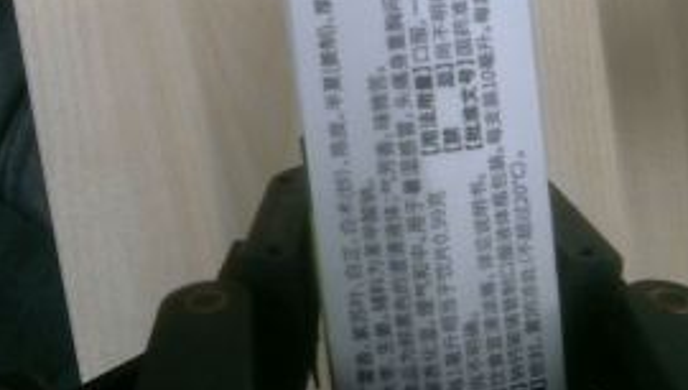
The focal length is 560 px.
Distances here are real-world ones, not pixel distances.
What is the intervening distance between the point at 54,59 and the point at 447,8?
0.127 m

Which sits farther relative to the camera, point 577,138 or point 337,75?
point 577,138

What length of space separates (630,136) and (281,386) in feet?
0.413

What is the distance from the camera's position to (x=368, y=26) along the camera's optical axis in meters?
0.063

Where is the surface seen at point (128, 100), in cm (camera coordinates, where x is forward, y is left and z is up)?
(15.2, 5.9, 2.6)

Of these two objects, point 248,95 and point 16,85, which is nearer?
point 248,95

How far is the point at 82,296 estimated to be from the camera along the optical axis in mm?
157

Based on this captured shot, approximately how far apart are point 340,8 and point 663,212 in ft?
0.446

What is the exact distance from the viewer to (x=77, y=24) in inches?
5.89

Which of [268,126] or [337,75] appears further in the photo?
[268,126]

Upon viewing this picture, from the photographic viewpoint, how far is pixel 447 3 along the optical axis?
6.2 centimetres

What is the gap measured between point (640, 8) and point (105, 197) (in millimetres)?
158

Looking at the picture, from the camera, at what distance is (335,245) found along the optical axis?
66mm

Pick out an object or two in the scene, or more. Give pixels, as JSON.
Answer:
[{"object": "white box", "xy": [414, 95]}]

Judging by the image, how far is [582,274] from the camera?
73 mm

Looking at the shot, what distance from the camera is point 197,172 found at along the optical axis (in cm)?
15.4

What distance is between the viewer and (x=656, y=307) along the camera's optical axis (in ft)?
0.229

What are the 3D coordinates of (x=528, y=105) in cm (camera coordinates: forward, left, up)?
(6.4, -2.2, 1.0)
